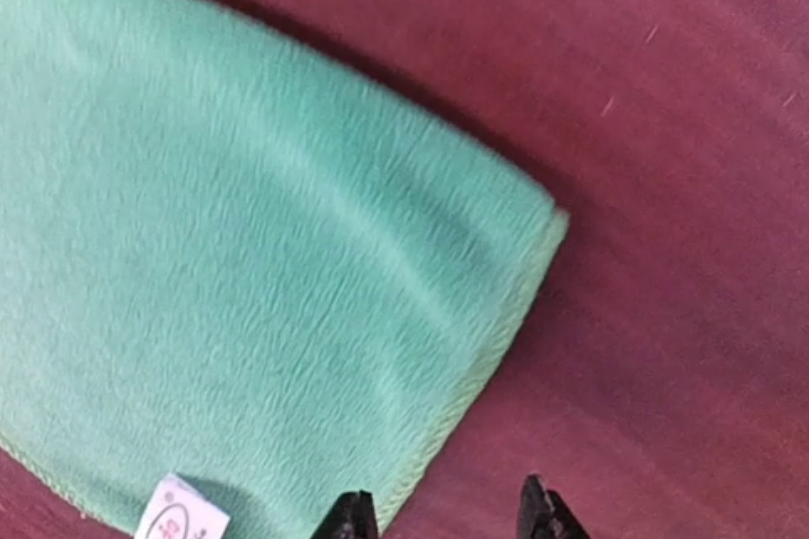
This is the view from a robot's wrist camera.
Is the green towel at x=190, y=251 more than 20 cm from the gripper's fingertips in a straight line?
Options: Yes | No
No
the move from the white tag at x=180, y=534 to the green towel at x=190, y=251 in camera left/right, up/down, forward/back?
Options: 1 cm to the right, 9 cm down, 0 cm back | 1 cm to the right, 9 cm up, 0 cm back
1 cm to the right, 9 cm up, 0 cm back
